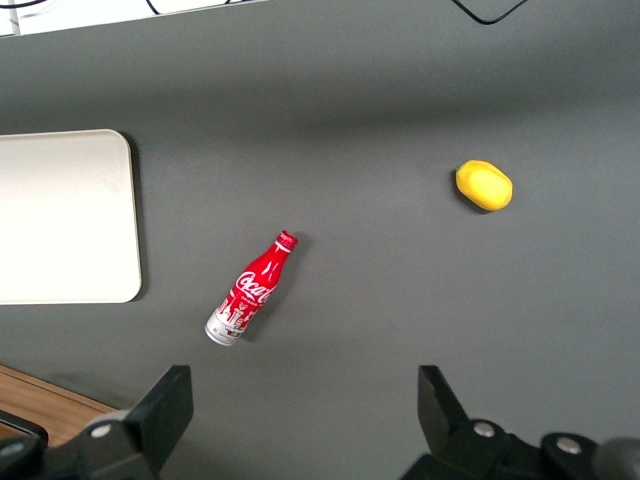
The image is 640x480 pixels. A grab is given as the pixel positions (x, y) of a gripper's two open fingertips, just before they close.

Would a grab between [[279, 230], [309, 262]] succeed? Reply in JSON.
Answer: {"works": false, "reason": "off_balance"}

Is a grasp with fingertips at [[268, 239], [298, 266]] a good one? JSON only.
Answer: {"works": false, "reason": "off_balance"}

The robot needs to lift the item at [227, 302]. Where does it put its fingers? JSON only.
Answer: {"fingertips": [[236, 271], [275, 300]]}

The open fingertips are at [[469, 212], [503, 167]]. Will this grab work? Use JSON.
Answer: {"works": true}

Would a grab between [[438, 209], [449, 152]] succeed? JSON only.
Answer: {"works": false, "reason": "misses"}

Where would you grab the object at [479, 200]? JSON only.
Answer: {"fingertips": [[464, 206], [497, 164]]}

